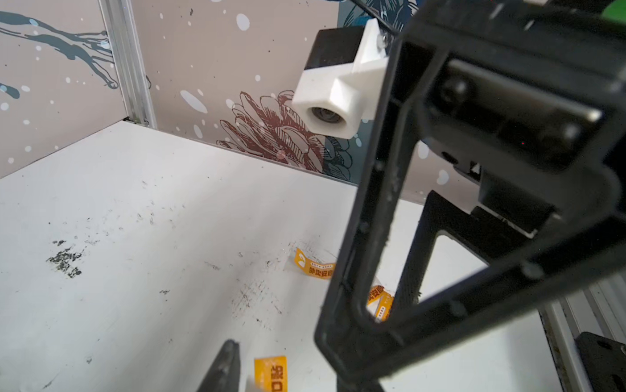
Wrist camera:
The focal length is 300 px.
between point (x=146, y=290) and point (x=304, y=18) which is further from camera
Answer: Point (x=304, y=18) is more distant.
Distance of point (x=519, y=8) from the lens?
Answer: Approximately 6.5cm.
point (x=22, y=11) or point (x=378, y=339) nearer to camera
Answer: Point (x=378, y=339) is closer to the camera.
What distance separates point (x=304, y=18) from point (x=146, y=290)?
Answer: Close to 38.7cm.
